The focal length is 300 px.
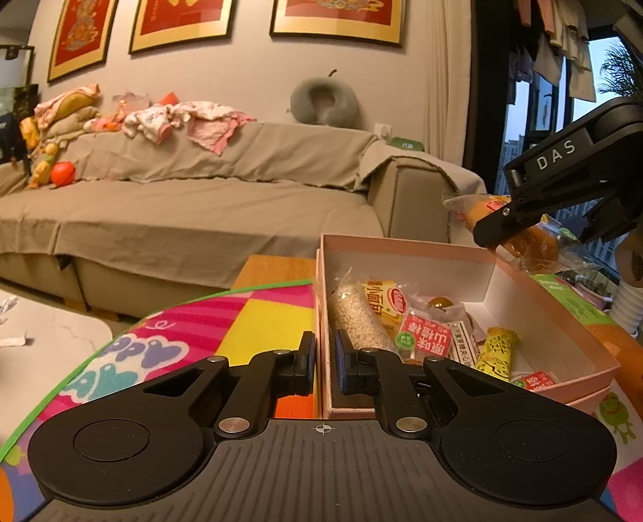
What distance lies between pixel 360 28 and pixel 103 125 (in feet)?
4.96

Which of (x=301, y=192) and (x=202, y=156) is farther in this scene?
(x=202, y=156)

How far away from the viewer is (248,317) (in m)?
0.26

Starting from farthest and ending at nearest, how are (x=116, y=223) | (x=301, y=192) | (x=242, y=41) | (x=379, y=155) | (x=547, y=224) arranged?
(x=242, y=41) > (x=301, y=192) > (x=379, y=155) > (x=116, y=223) > (x=547, y=224)

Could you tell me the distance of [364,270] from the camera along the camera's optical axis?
294 millimetres

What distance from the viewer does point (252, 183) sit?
1.17m

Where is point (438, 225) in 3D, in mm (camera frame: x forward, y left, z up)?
(748, -309, 108)

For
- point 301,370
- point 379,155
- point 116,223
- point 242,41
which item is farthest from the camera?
point 242,41

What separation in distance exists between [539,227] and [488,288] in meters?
0.15

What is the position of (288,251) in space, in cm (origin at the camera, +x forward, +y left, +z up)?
(77.6, 8.6, 3.8)

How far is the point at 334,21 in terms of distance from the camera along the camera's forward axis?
1171mm

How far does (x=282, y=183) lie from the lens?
1210 millimetres

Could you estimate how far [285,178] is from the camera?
1291 millimetres

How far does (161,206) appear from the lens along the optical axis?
0.86 meters

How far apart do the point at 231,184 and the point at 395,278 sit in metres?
0.98

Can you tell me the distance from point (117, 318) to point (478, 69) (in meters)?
1.67

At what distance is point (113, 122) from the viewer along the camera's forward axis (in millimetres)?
1224

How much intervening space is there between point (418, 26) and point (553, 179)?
66.04 inches

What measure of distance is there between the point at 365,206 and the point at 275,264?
69.6cm

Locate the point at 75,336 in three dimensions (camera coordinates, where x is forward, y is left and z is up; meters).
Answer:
(0.339, 0.381, -0.108)

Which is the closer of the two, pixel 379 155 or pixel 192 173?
pixel 379 155

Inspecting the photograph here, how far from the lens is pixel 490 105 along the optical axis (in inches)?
37.11

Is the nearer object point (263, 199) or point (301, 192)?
point (263, 199)
